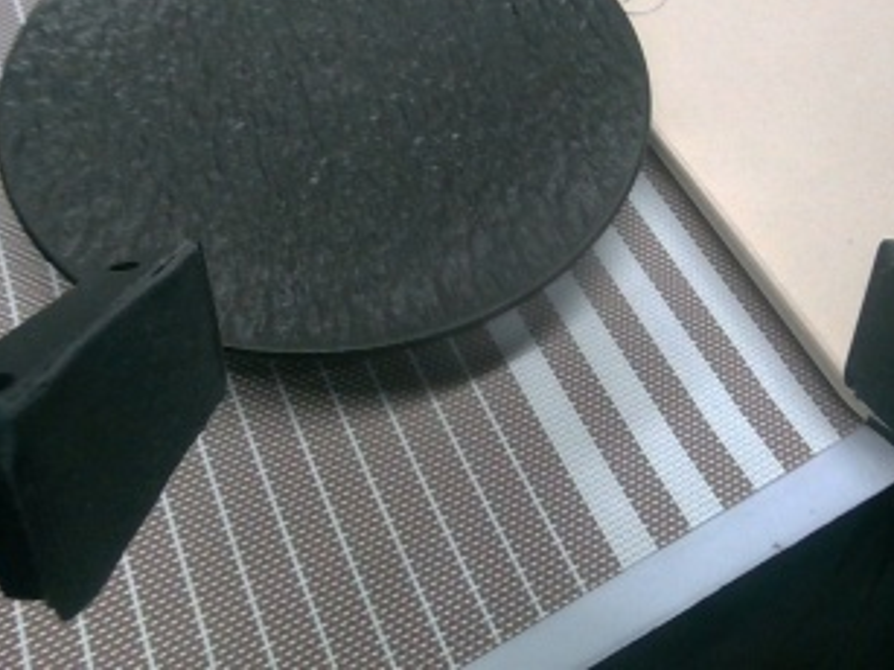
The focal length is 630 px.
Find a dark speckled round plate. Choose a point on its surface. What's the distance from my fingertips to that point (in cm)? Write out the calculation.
Where the fingertips would meet: pixel (523, 293), depth: about 10.8 cm
Dark speckled round plate: pixel (374, 126), depth: about 21.2 cm
Forward = object depth - fingertip depth = 21.2 - 10.8 = 10.4 cm
Right of the fingertips: about -4.5 cm
Down from the fingertips: about -6.0 cm
Distance = sqrt(forward^2 + right^2 + down^2) = sqrt(10.4^2 + (-4.5)^2 + (-6.0)^2) = 12.8 cm
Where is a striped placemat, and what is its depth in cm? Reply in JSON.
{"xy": [420, 487], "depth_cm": 17.2}
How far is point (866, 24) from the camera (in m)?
0.262
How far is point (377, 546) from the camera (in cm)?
16.4
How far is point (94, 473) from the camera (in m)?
0.064
